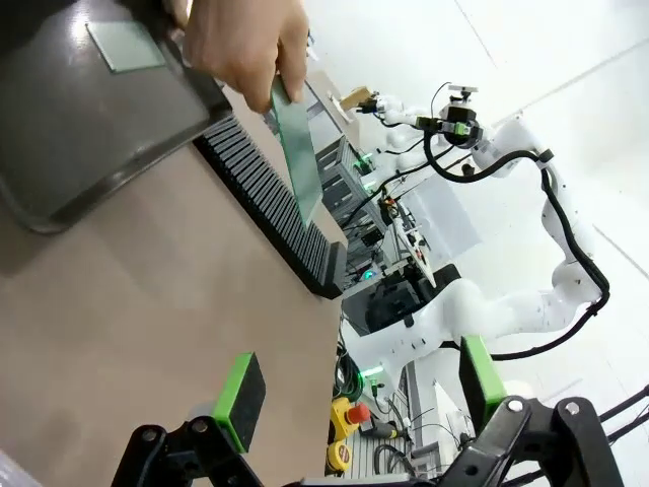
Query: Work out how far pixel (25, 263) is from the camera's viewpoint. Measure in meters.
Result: 0.232 m
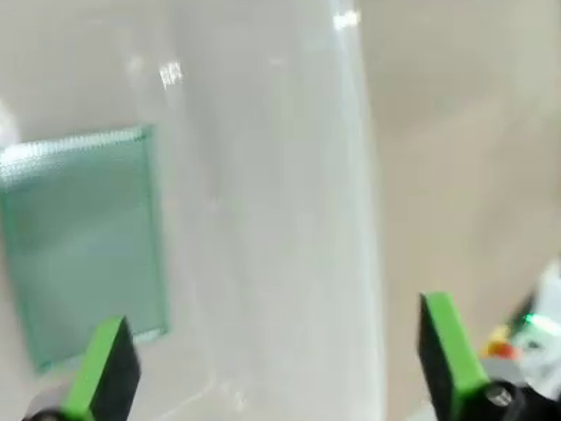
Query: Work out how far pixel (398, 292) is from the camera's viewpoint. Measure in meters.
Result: 0.439 m
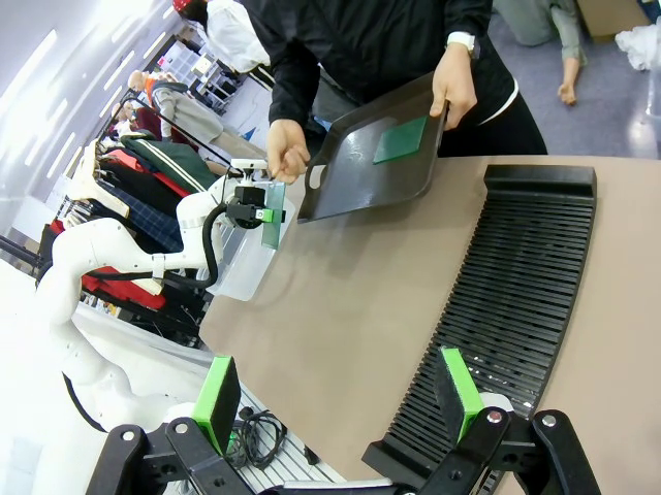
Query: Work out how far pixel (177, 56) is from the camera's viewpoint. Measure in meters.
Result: 6.688 m
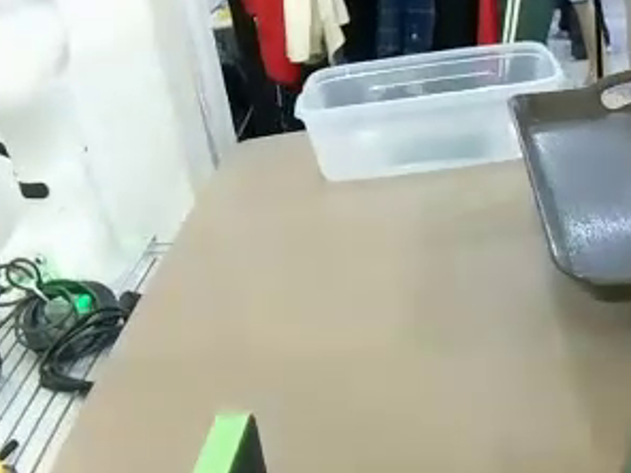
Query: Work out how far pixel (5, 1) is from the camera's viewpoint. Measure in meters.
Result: 0.957 m
